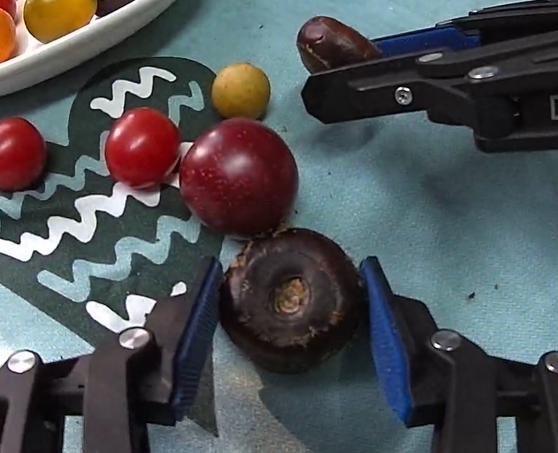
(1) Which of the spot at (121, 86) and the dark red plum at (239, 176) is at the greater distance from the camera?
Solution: Of the spot at (121, 86) and the dark red plum at (239, 176), the one sitting further away is the spot at (121, 86).
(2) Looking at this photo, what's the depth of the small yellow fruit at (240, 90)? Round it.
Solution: The small yellow fruit at (240, 90) sits 15 centimeters from the camera.
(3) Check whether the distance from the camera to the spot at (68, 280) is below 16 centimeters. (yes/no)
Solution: Yes
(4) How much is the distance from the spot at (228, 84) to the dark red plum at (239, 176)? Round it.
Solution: Straight-line distance, the spot at (228, 84) to the dark red plum at (239, 176): 5 centimeters.
